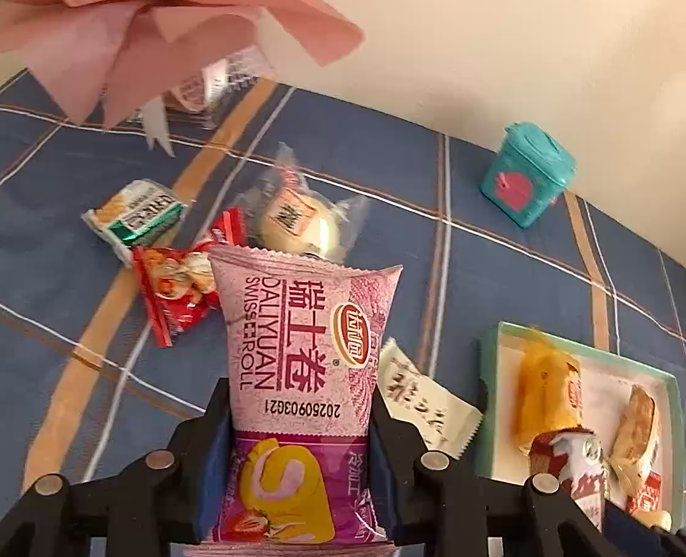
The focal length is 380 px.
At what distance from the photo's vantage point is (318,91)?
436 millimetres

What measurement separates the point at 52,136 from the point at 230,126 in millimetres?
209

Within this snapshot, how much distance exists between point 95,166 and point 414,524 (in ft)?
1.24

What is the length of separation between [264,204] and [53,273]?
0.18 metres

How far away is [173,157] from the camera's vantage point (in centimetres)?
32.2

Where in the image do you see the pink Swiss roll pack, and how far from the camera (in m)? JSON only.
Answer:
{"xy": [307, 348], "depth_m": 0.098}

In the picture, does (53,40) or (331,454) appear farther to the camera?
(53,40)

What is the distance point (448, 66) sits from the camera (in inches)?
15.15

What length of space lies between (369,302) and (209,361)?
6.43 inches

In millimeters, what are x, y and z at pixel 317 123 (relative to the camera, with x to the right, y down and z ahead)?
(-25, -173, 397)

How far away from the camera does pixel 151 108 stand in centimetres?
25.8

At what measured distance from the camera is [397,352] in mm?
260

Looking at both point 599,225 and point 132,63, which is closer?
point 132,63

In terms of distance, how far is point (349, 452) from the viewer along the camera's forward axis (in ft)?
0.30

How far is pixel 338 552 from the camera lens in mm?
90

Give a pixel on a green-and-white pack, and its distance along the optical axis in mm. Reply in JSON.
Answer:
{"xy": [135, 216], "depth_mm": 248}

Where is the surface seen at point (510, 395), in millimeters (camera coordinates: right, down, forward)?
(136, 91, 273)

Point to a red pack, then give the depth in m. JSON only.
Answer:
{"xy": [178, 289], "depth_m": 0.223}

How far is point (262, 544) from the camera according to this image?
8.5cm

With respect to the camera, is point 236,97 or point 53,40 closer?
point 53,40

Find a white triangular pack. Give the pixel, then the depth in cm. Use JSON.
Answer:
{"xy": [423, 403], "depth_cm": 23.8}
